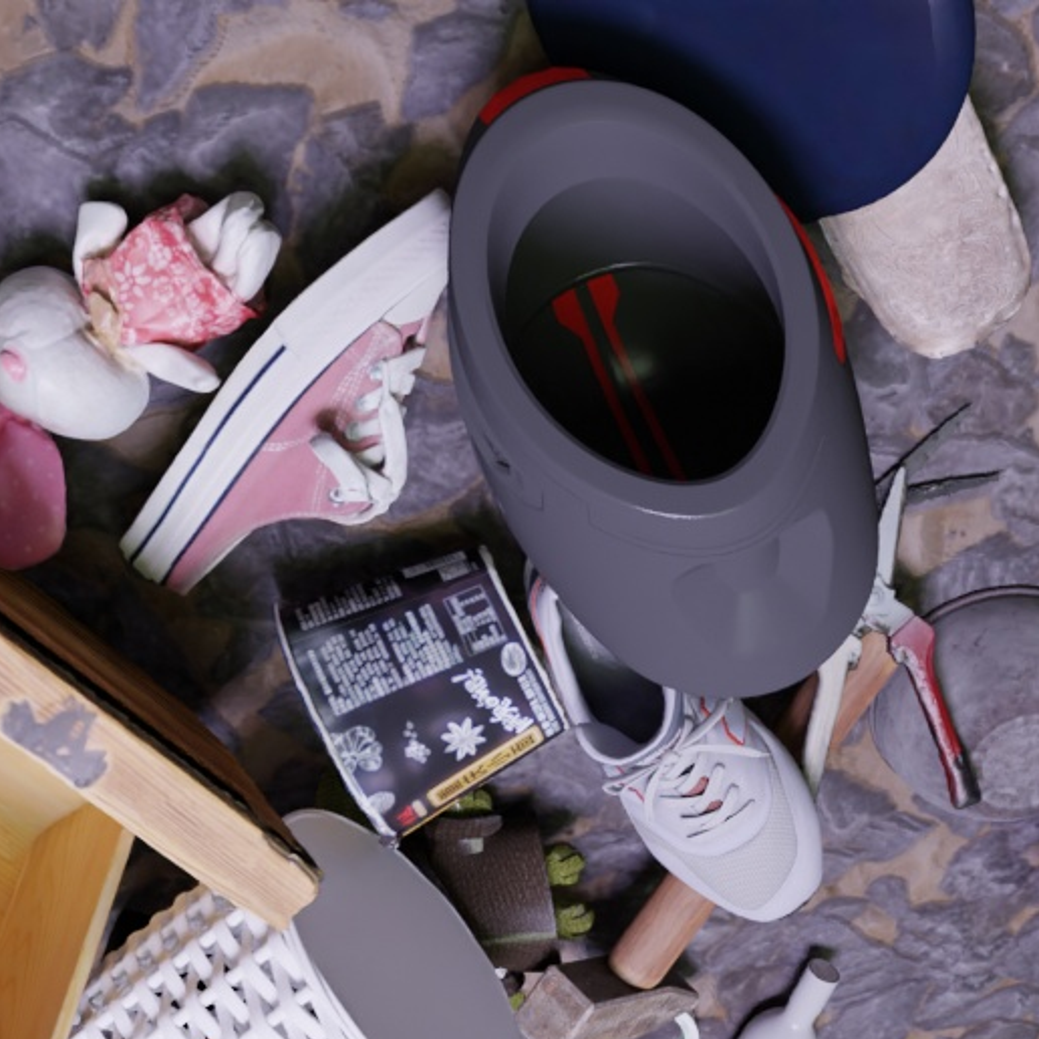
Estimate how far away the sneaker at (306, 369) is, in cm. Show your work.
Edges: (447, 194), (185, 592)
Actual span parallel to the image plane ≈ 22.0 cm
Span in the image = √((447 - 185)² + (592 - 194)²) = 476 px
Focal length ≈ 1850 px
Depth = focal length × actual span / span in the image = 1850 × 22.0 / 476 = 85.5 cm
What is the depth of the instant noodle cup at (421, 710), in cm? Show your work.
Edges: (350, 585), (454, 803)
Actual span parallel to the image plane ≈ 12.1 cm
Span in the image = √((454 - 350)² + (803 - 585)²) = 242 px
Depth = focal length × actual span / span in the image = 1850 × 12.1 / 242 = 92.5 cm
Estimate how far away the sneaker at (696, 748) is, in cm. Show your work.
Edges: (530, 571), (810, 899)
Actual span parallel to the image plane ≈ 21.3 cm
Span in the image = √((810 - 530)² + (899 - 571)²) = 431 px
Depth = focal length × actual span / span in the image = 1850 × 21.3 / 431 = 91.4 cm
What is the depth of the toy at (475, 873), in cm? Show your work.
Edges: (317, 784), (523, 996)
Actual span parallel to the image plane ≈ 16.7 cm
Span in the image = √((523 - 317)² + (996 - 784)²) = 296 px
Depth = focal length × actual span / span in the image = 1850 × 16.7 / 296 = 104.4 cm
